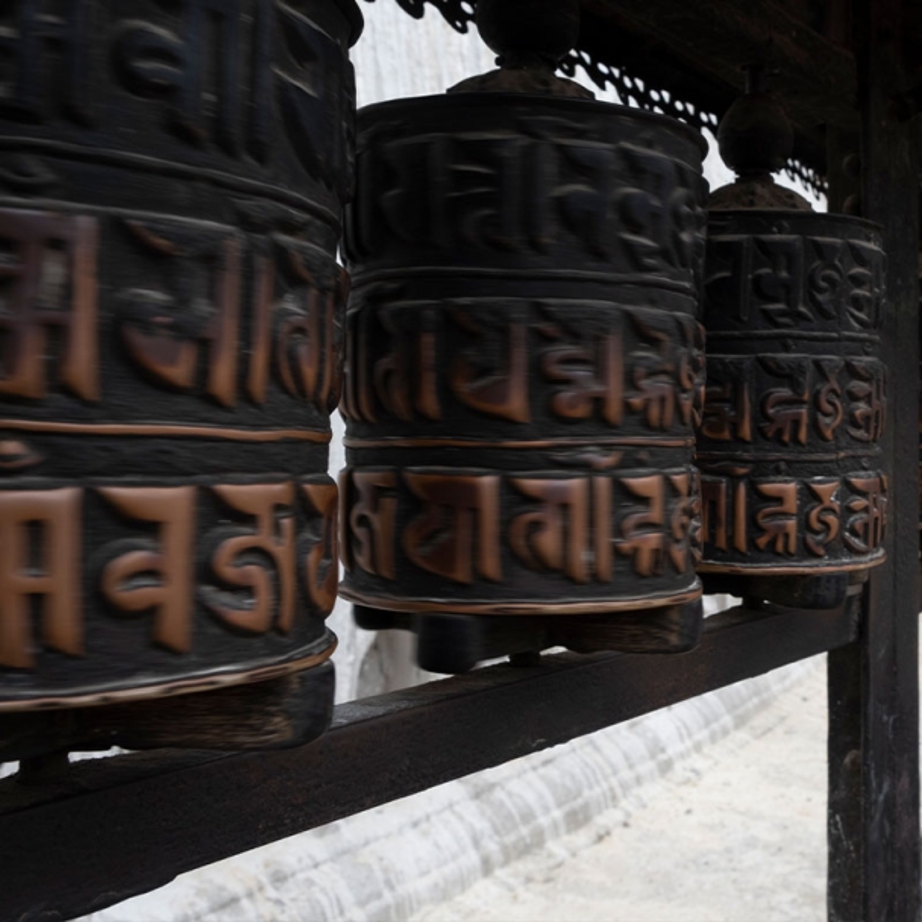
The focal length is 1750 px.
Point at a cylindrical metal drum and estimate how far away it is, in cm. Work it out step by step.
Position in the image: (523, 357)
Endpoints: (519, 611), (528, 97)
Apparent size = √((528 - 519)² + (611 - 97)²) = 514 px
Real size ≈ 31.5 cm
Distance = focal length · real size / apparent size = 1750 · 31.5 / 514 = 107.2 cm
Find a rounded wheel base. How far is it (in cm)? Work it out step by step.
Position in the image: (539, 633)
Endpoints: (357, 624), (702, 630)
Apparent size = √((702 - 357)² + (630 - 624)²) = 345 px
Real size ≈ 22.0 cm
Distance = focal length · real size / apparent size = 1750 · 22.0 / 345 = 111.6 cm
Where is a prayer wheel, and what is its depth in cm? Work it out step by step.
Position in the image: (787, 379)
Endpoints: (755, 70), (805, 607)
Apparent size = √((805 - 755)² + (607 - 70)²) = 539 px
Real size ≈ 40.3 cm
Distance = focal length · real size / apparent size = 1750 · 40.3 / 539 = 130.8 cm
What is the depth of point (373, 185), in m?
1.093
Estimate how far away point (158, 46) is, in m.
0.866
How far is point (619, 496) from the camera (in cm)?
107.9
